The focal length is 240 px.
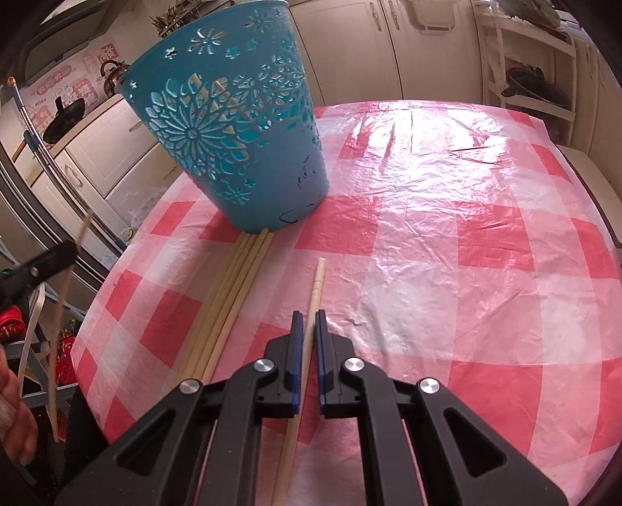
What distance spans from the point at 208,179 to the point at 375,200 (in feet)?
0.401

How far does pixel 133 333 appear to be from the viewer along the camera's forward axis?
0.552ft

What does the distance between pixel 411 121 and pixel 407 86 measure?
841 mm

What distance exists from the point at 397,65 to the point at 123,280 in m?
1.126

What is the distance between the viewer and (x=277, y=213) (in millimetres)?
175

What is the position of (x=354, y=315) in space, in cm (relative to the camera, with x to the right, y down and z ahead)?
(2.4, 3.0, 12.7)

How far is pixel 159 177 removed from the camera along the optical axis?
39.69 inches

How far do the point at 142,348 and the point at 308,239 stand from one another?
0.168 m

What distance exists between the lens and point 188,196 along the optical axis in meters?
0.283

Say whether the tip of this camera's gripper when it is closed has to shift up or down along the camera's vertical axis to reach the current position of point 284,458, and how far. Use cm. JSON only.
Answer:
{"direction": "down", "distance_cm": 6.1}

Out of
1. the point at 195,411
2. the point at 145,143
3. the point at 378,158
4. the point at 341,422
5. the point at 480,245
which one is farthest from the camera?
the point at 145,143

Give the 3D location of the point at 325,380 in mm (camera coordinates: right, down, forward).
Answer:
(5, 41, 75)

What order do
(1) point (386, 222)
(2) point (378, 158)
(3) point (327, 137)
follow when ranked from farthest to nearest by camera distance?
1. (3) point (327, 137)
2. (2) point (378, 158)
3. (1) point (386, 222)

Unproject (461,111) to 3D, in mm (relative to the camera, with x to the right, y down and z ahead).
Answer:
(195, -193, 219)

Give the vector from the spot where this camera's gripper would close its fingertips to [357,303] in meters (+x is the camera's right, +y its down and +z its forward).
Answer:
(0.025, -0.012, 0.002)

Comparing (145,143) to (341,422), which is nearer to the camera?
(341,422)

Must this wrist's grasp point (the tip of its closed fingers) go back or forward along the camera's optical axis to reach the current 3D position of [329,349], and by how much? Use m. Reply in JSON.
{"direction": "back", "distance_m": 0.039}

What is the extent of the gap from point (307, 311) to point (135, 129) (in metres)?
1.282

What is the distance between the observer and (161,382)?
0.132 metres

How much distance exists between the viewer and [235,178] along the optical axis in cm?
14.4

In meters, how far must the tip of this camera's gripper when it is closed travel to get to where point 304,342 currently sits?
0.011

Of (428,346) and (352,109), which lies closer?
(428,346)

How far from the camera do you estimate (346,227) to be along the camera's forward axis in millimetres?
168

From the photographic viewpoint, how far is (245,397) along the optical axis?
2.46 inches

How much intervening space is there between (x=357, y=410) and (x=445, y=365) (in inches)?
2.21

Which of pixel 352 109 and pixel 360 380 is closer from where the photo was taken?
pixel 360 380

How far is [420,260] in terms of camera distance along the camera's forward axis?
134mm
